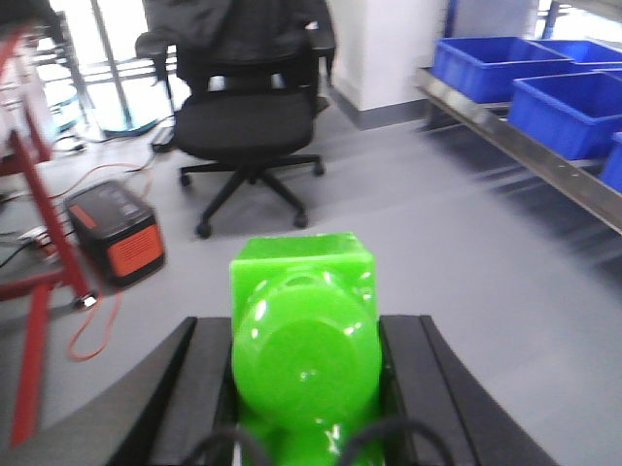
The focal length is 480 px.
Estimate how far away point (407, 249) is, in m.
1.73
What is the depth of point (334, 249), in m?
0.11
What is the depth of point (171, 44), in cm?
164.4
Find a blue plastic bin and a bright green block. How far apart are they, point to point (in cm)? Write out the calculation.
Blue plastic bin: pixel (480, 67), depth ~ 180.4 cm
Bright green block: pixel (307, 356), depth ~ 9.0 cm
Offset in the image plane ~ 88.9 cm
Depth offset = 180.4 - 9.0 = 171.4 cm
Straight-line distance = sqrt(offset in the image plane**2 + depth offset**2) = sqrt(88.9**2 + 171.4**2) = 193.1 cm
